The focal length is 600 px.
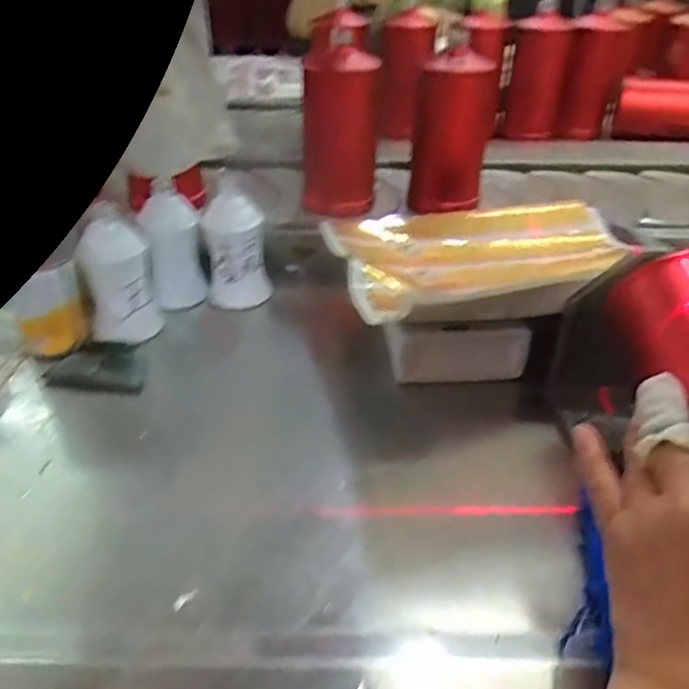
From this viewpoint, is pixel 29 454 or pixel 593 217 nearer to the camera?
pixel 29 454

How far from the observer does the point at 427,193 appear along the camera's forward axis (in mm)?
714

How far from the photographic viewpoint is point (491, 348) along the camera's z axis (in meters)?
0.466

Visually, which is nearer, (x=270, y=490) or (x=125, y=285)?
(x=270, y=490)

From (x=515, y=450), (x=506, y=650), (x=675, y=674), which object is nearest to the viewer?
(x=675, y=674)

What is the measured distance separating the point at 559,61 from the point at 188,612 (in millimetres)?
857

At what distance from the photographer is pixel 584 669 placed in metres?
0.295

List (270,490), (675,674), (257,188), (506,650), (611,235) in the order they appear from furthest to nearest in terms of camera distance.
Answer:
(257,188) → (611,235) → (270,490) → (506,650) → (675,674)

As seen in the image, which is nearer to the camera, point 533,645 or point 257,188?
point 533,645

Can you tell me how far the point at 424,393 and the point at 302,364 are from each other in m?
0.111

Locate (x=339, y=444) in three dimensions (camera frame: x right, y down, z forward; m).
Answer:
(-0.004, 0.072, 0.426)

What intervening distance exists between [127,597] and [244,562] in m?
0.064

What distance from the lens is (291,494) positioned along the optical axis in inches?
15.28

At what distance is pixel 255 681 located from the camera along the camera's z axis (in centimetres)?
29.0

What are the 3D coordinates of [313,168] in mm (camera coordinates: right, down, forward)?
(-35, -204, 689)

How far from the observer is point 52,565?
344mm

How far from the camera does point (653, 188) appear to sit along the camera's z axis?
2.673 feet

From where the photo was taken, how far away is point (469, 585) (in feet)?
1.094

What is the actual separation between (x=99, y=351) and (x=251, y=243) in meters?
0.169

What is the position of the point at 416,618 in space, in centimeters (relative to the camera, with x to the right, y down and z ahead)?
(3.8, 14.6, 31.9)

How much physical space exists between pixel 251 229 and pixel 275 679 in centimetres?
39.0

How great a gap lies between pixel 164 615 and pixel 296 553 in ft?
0.257

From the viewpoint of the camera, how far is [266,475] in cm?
40.1
